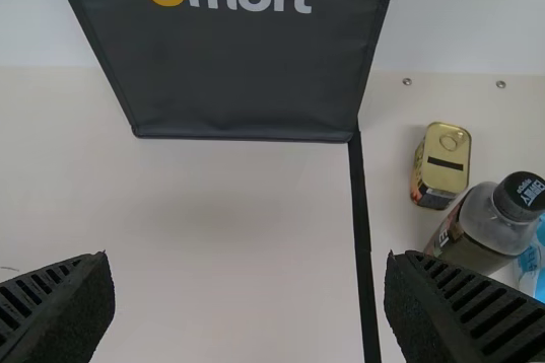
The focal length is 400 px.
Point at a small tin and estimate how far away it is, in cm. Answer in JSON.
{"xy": [443, 156], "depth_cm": 47.4}
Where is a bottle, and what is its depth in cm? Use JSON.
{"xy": [487, 230], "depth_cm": 34.2}
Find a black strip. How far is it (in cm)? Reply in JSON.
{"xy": [356, 171], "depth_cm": 51.8}
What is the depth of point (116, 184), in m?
0.505
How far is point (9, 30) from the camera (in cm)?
53.3
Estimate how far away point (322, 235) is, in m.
0.480
